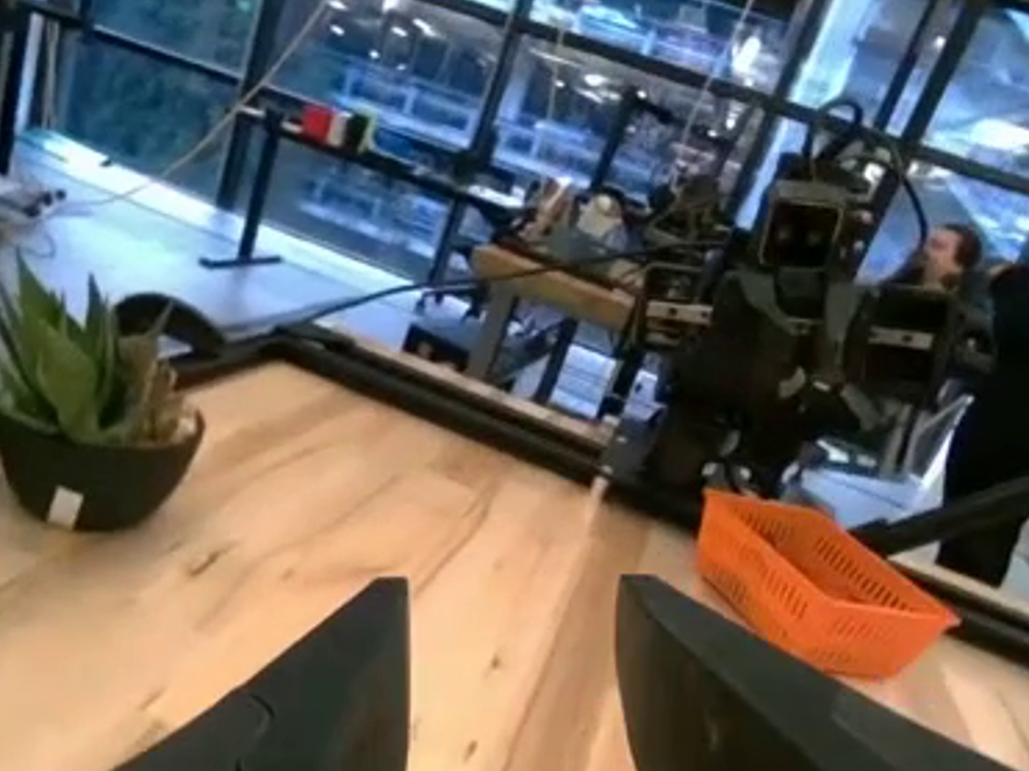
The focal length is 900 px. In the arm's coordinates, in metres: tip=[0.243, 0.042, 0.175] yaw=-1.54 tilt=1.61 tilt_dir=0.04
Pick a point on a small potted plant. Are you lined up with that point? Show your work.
Small potted plant: at (92, 420)
Spot straight below the gripper: below the picture
Error right in the picture ≈ -0.146 m
Error up in the picture ≈ 0.300 m
Picture right, in the arm's axes = (cos(yaw), sin(yaw)) = (cos(-1.54), sin(-1.54)) = (0.031, -1.000)
Picture up, in the arm's axes = (-sin(yaw), cos(yaw)) = (1.000, 0.031)
Move = error right · picture right + error up · picture up = -0.146 · (0.031, -1.000) + 0.300 · (1.000, 0.031) = (0.295, 0.155) m
Target = tip + move = (0.243, 0.042) + (0.295, 0.155) = (0.538, 0.197) m
Length of the move = √(0.295² + 0.155²) = 0.333 m
Lined up (within 0.02 m)? 0.333 ≥ 0.02, so no
